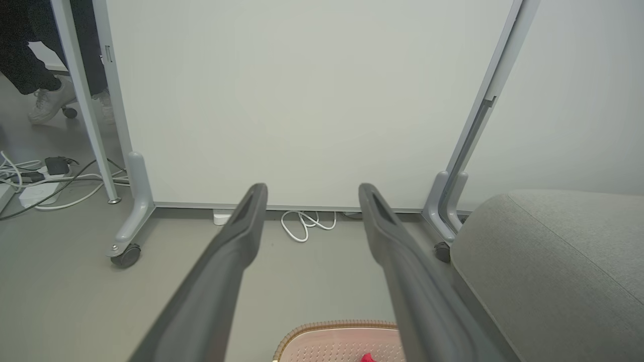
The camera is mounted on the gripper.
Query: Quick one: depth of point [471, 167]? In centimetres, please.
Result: 85.3 centimetres
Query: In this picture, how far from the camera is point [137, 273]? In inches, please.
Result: 24.0 inches
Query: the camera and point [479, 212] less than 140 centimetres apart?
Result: yes
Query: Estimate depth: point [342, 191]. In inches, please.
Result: 32.4 inches
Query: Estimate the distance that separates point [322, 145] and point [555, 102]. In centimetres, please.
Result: 75.6 centimetres
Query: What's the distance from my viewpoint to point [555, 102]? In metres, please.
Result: 0.752 metres
